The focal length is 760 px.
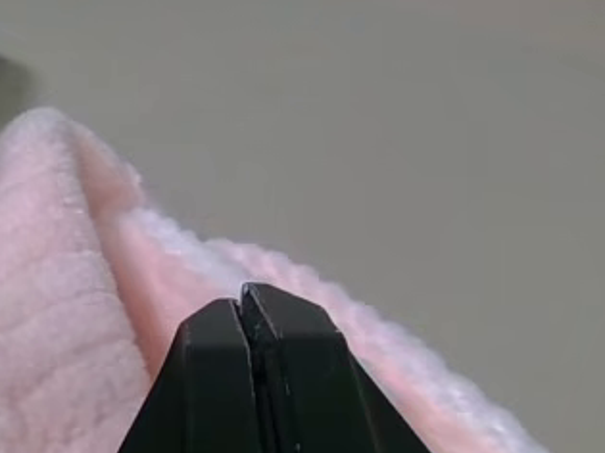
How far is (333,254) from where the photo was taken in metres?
0.270

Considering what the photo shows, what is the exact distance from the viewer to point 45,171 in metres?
0.146

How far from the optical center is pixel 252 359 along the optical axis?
7.5 centimetres

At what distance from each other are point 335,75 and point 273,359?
36.4cm

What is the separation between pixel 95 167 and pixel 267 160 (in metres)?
0.173

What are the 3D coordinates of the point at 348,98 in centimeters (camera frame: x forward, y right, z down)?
(39.6, 2.1, -6.4)

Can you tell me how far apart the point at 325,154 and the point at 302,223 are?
0.060m

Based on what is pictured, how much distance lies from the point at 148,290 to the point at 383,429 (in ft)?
0.246

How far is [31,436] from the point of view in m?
0.113

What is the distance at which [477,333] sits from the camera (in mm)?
237

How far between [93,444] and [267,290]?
0.044 metres

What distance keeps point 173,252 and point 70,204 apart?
0.023 metres

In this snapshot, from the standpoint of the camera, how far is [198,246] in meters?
0.150

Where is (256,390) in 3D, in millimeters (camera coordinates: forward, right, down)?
(72, -4, 16)

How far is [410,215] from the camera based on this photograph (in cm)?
29.6

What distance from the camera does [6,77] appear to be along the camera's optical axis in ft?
1.356

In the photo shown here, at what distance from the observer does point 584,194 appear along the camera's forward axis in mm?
317

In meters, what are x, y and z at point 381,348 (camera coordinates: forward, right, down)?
(0.156, 0.015, 0.024)
